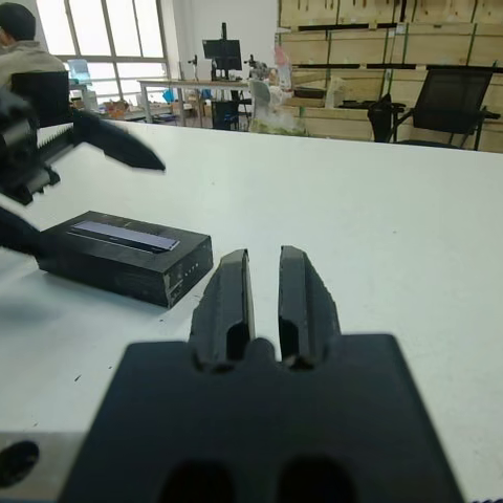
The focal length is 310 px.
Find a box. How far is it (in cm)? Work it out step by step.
Position in the image: (149, 262)
Edges: (43, 238), (203, 275)
Span in the image = √((203 − 43)² + (275 − 238)²) = 164 px
True span ≈ 11.0 cm
Depth = focal length × true span ÷ span in the image = 310 × 11.0 ÷ 164 = 20.8 cm
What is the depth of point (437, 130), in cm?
207.6
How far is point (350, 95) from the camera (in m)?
2.475
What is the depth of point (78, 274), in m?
0.210
